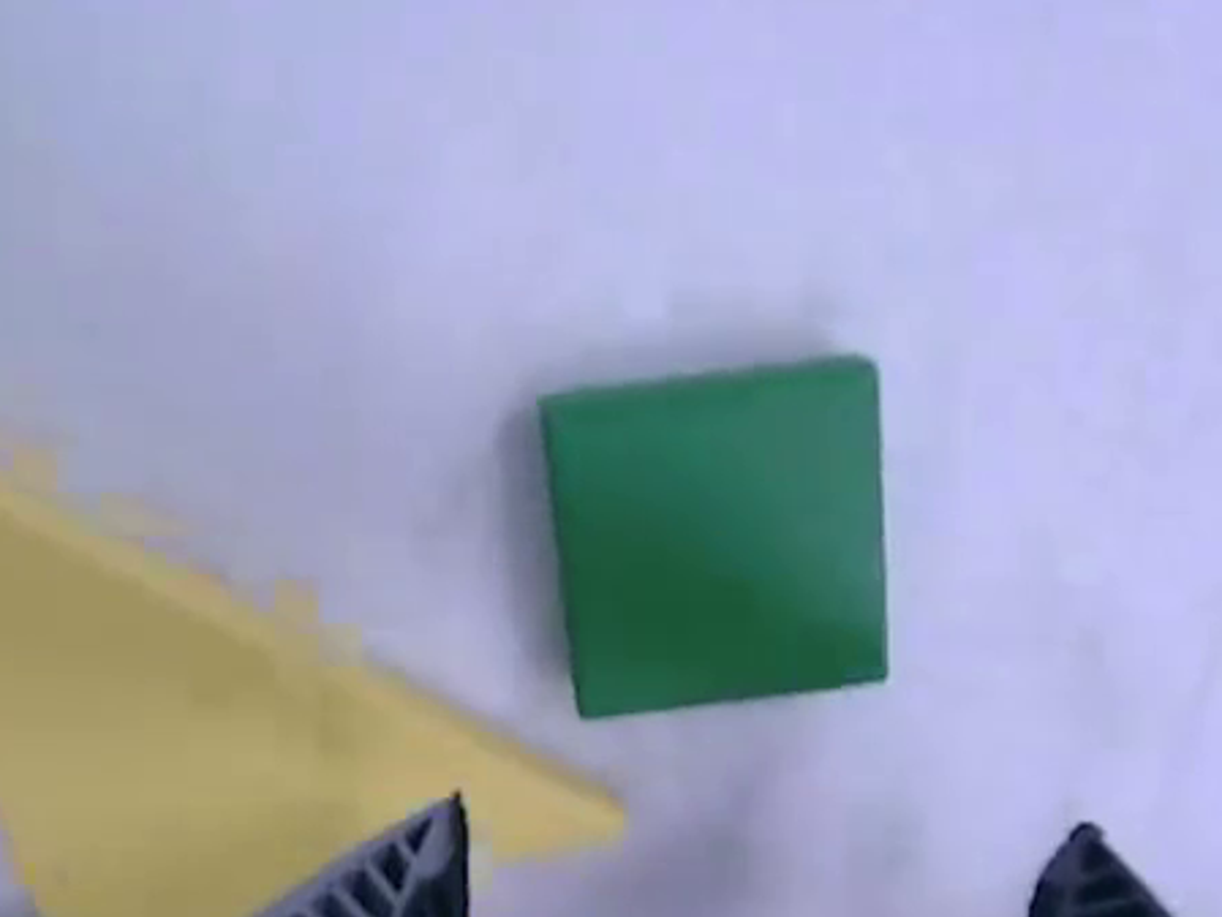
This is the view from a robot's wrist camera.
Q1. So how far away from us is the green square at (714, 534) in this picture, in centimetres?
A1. 13.1 cm from the camera.

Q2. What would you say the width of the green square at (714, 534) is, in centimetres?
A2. 3.5 cm or so.

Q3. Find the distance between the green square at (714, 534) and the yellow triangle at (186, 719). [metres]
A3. I get 0.062 m.

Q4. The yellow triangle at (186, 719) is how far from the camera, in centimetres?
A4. The depth is 13.9 cm.

